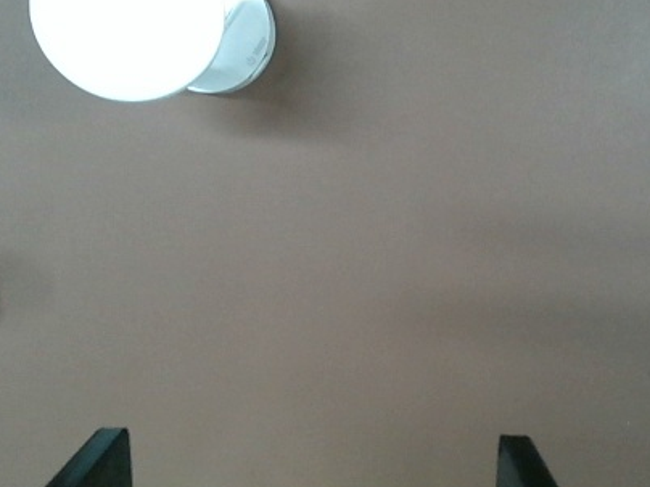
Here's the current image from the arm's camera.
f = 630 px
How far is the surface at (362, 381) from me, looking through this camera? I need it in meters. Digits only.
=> 0.670
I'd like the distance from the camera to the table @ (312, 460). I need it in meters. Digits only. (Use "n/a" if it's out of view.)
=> 0.694
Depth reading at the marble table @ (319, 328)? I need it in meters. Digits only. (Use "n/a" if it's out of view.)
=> n/a
